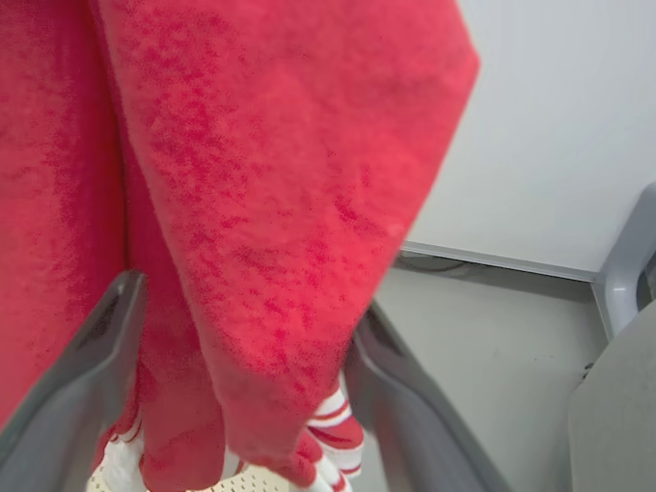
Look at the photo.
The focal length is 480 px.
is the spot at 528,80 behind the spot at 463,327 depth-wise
No
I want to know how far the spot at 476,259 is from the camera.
78.3 cm.
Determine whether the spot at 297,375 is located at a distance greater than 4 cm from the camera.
Yes
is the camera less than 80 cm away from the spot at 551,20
Yes
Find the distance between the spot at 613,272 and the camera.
I'd estimate 73.8 cm.
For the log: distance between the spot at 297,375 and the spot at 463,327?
71.2 cm or so.
